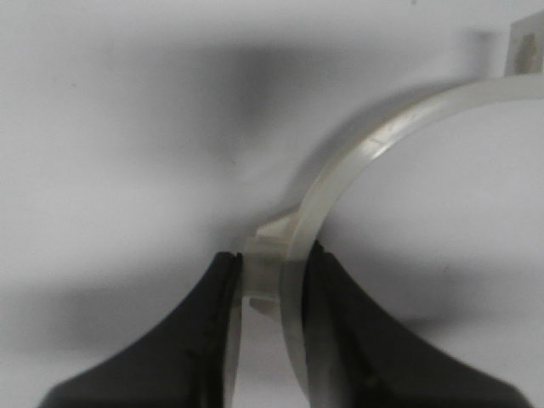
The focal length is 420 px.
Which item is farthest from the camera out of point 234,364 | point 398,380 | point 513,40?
point 513,40

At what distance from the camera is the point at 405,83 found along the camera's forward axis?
0.433 ft

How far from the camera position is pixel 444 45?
5.17 inches

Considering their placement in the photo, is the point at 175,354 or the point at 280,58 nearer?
the point at 175,354

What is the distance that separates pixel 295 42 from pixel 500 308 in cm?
11.8

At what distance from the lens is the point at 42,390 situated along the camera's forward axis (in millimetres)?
132

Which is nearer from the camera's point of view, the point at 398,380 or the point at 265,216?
the point at 398,380

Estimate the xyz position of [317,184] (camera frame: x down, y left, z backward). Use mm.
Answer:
(0, -13, -122)

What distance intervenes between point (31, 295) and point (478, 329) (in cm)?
15.1

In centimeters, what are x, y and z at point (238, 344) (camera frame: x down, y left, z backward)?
(4.4, 0.9, -11.6)

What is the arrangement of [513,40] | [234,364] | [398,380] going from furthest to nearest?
1. [513,40]
2. [234,364]
3. [398,380]

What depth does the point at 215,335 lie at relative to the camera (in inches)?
3.01

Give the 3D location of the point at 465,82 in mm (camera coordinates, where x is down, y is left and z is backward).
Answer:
(-33, -62, -134)

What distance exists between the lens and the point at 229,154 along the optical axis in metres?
0.13

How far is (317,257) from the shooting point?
0.386 feet

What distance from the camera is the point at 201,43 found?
0.12 metres

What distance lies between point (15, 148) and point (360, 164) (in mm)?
98

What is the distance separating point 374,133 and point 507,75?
5.1cm

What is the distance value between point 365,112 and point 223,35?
0.163 ft

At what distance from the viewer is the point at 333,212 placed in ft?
0.45

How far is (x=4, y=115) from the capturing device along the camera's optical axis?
0.12m

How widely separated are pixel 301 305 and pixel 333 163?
0.04m
